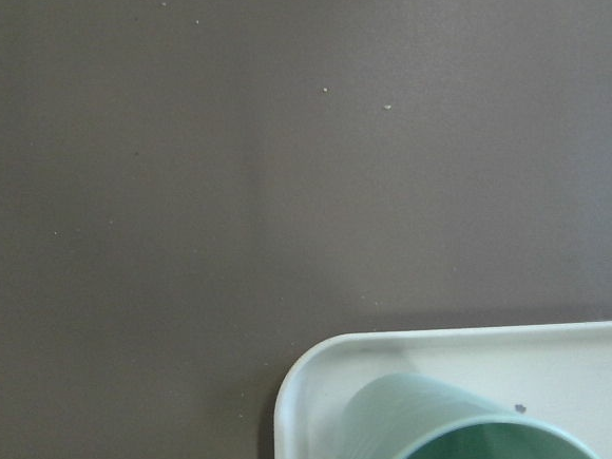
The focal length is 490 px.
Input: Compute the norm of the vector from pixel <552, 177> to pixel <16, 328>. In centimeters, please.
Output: roughly 25.5 cm
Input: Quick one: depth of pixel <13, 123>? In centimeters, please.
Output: roughly 21.4 cm
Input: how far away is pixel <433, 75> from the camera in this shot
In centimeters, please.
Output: roughly 24.3 cm
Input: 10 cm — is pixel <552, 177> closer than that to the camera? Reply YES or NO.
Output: NO
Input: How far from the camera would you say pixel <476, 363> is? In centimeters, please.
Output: roughly 22.5 cm
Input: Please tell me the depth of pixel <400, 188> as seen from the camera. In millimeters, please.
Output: roughly 233 mm
